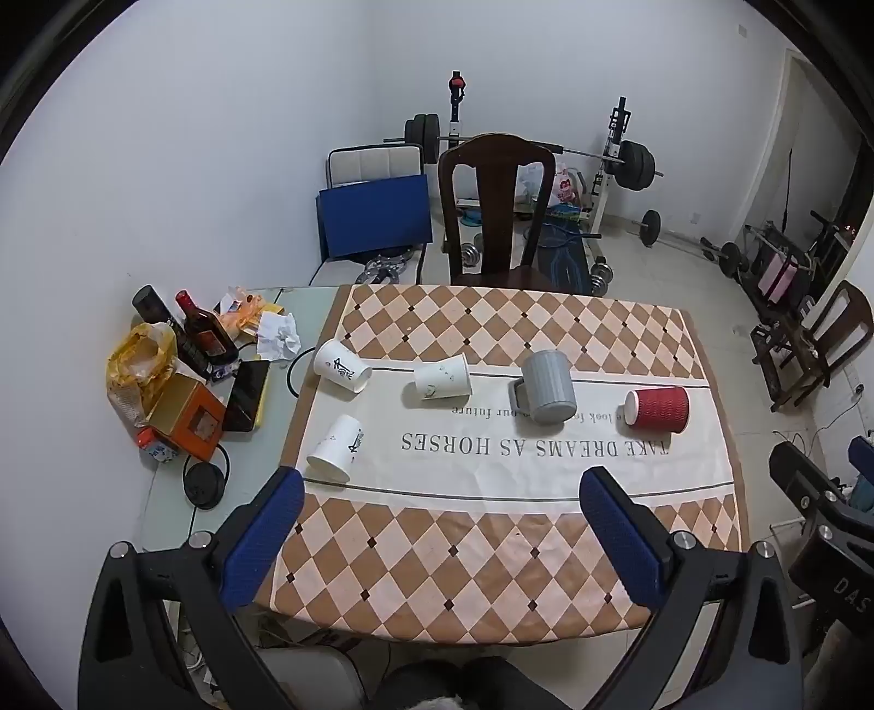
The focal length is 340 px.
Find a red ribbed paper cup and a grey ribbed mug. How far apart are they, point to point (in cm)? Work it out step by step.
Red ribbed paper cup: at (657, 409), depth ≈ 48.7 cm
Grey ribbed mug: at (547, 395), depth ≈ 50.2 cm
Offset across the image ≈ 20.9 cm
Depth offset = 50.2 - 48.7 = 1.5 cm
Straight-line distance = √(offset across the image² + depth offset²) = √(20.9² + 1.5²) = 21.0 cm
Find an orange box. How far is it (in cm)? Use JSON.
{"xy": [188, 417], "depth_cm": 45.3}
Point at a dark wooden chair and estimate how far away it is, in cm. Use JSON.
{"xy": [493, 214], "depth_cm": 109.0}
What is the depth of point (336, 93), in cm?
105.6
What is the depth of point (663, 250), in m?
2.125
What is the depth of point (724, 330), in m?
1.633
